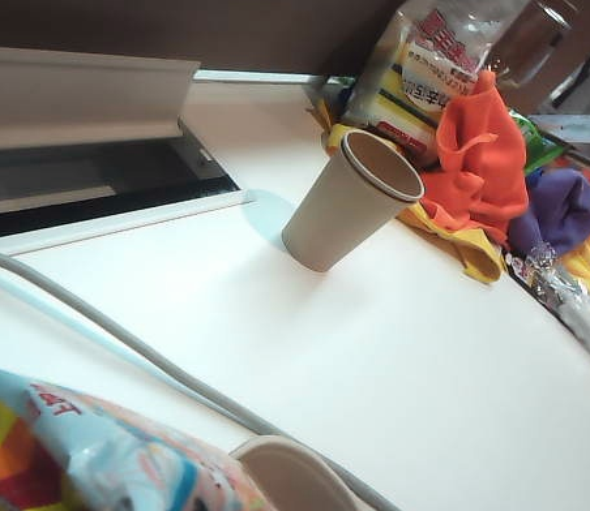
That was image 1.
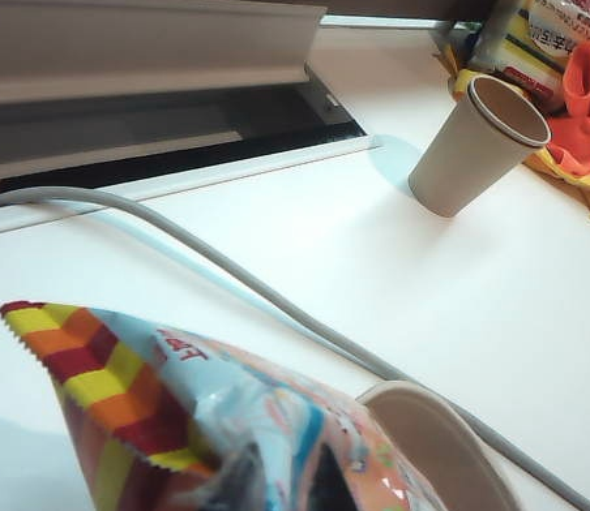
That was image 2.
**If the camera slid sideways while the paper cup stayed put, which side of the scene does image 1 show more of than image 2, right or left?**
right

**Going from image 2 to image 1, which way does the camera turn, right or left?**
right

